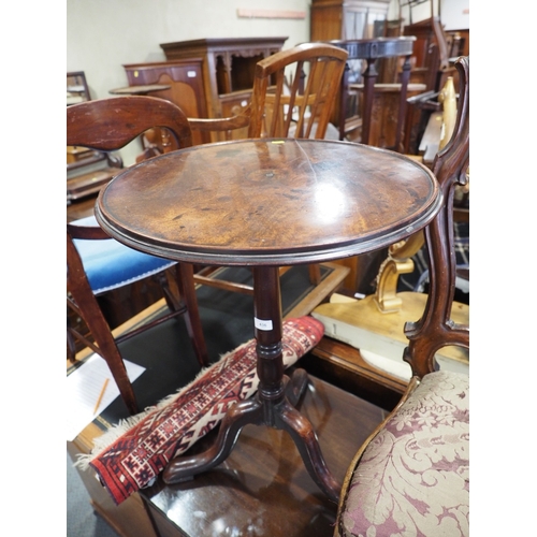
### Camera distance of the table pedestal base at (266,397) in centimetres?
~118 centimeters

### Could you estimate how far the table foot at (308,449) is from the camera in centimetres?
~118 centimeters

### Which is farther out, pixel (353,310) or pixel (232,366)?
pixel (353,310)

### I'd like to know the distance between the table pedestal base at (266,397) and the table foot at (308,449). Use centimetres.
~14 centimeters

